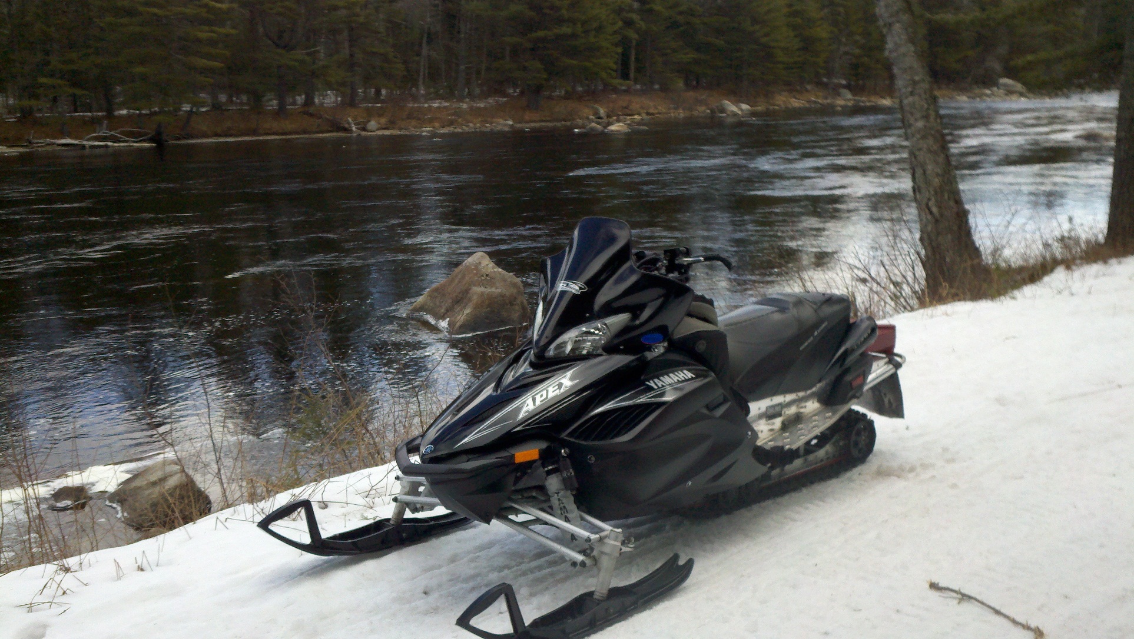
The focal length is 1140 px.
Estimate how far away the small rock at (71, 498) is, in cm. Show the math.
Edge pixels: (51, 498), (90, 497)
True size ≈ 23.3 cm
Size in the image = √((90 - 51)² + (498 - 497)²) = 39 px
Depth = focal length · true size / size in the image = 1140 · 23.3 / 39 = 681.1 cm
